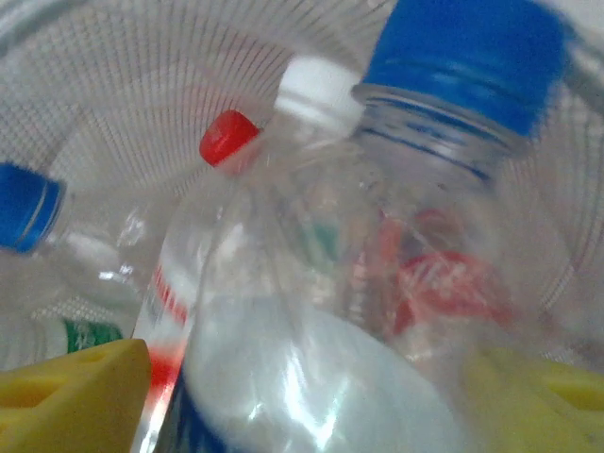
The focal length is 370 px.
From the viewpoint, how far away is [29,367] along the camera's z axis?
75 mm

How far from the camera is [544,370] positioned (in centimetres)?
7.5

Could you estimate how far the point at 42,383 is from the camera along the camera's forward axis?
7.2cm

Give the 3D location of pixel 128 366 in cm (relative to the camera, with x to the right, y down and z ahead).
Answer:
(-4.0, 3.2, 8.5)

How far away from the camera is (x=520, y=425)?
7.0 centimetres

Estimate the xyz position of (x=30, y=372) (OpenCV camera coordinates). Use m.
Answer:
(-0.054, 0.029, 0.073)

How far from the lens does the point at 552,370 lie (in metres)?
0.075

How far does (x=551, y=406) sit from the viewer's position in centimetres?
6.3

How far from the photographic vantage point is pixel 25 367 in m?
0.076

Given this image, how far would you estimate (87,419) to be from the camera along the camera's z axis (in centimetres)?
7.0

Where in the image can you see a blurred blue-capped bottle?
[415,237]
